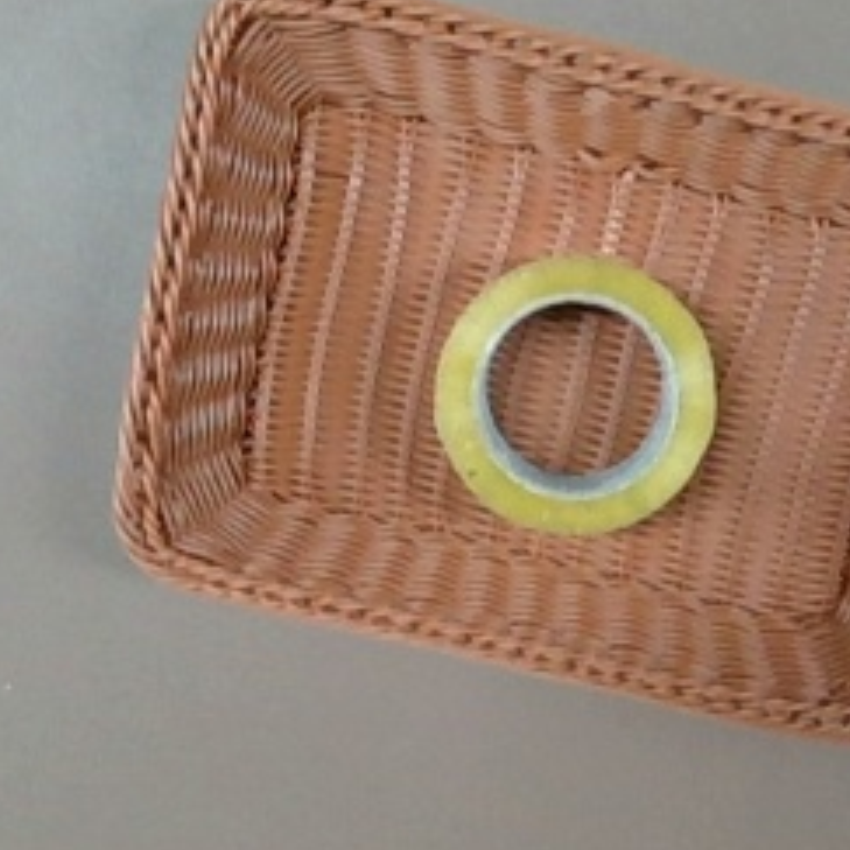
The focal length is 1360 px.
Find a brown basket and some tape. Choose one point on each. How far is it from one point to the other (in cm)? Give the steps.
Brown basket: pixel (386, 145), depth ≈ 57.6 cm
Tape: pixel (596, 501), depth ≈ 55.0 cm
Gap in the image plane ≈ 17.6 cm
Depth gap = 57.6 − 55.0 = 2.6 cm
Distance = √(gap in the image plane² + depth gap²) = √(17.6² + 2.6²) = 17.8 cm
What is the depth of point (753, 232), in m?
0.584
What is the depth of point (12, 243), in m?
0.587
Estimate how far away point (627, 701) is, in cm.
62.1
